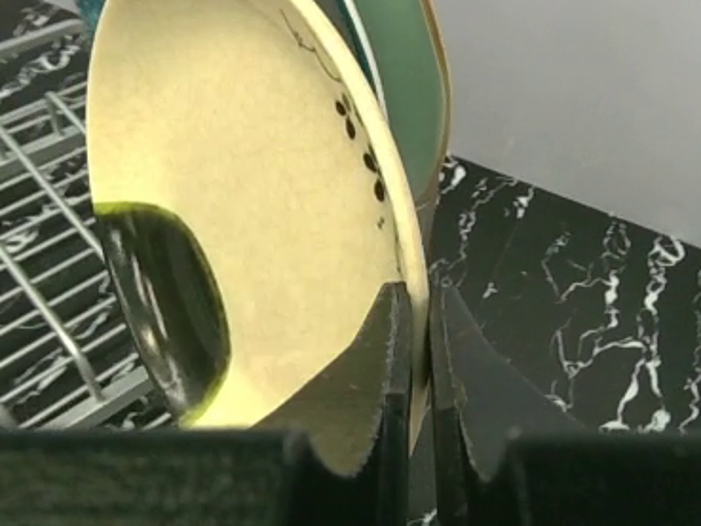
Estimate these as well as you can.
| the spot at pixel 259,238 depth (from camera) | 8 inches |
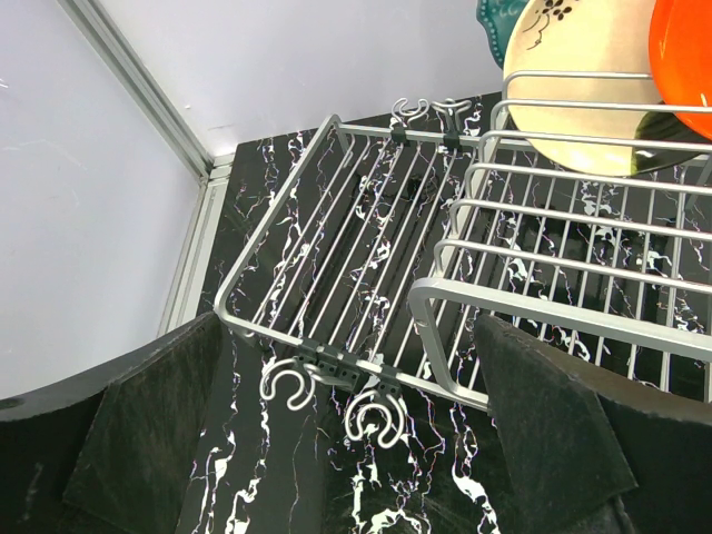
| the spot at pixel 640,140 depth (from camera) | 11 inches |
